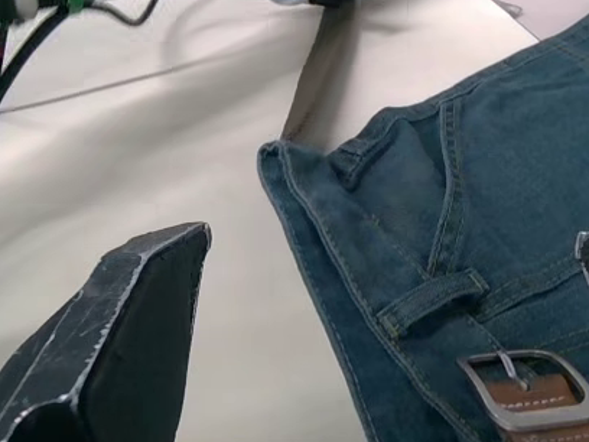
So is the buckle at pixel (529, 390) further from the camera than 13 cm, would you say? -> Yes
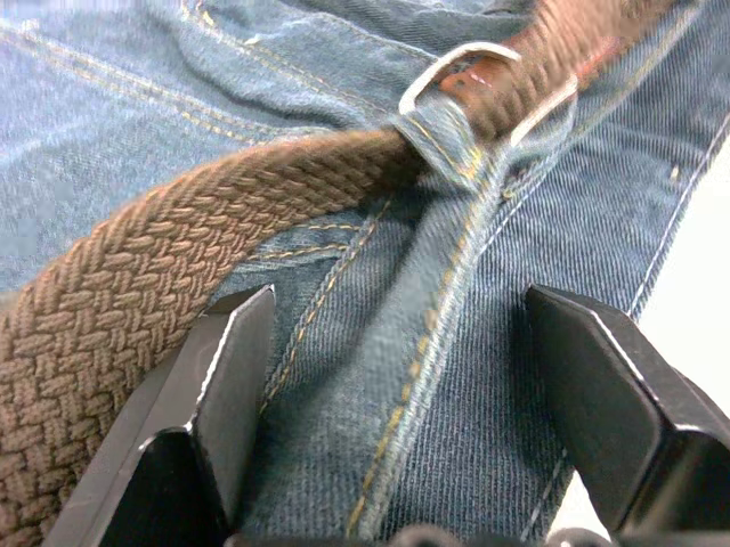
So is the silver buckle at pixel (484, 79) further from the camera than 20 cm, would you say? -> No
